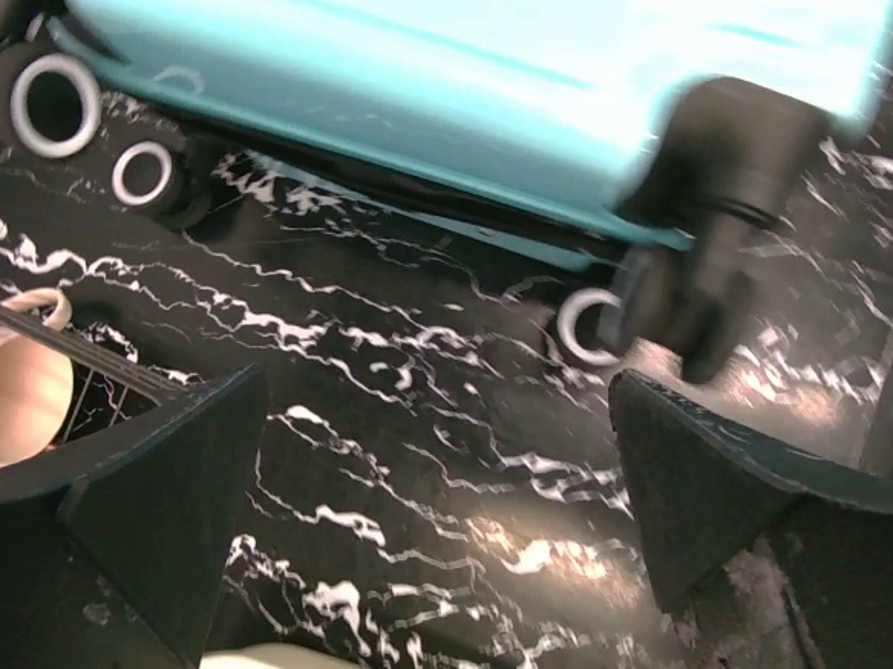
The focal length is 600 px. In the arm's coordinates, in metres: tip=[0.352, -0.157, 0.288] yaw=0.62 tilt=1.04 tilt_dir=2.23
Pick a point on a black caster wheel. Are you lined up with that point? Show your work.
Black caster wheel: at (582, 348)
Going straight down, the gripper lands at: (470, 402)
Error right in the picture ≈ 0.073 m
Error up in the picture ≈ 0.034 m
Picture right, in the arm's axes = (cos(yaw), sin(yaw)) = (cos(0.62), sin(0.62)) = (0.814, 0.581)
Picture up, in the arm's axes = (-sin(yaw), cos(yaw)) = (-0.581, 0.814)
Move = error right × picture right + error up × picture up = 0.073 × (0.814, 0.581) + 0.034 × (-0.581, 0.814) = (0.040, 0.070) m
Target = tip + move = (0.352, -0.157) + (0.040, 0.070) = (0.392, -0.087) m
Length of the move = √(0.040² + 0.070²) = 0.081 m
Lined up (within 0.02 m)? 0.081 ≥ 0.02, so no
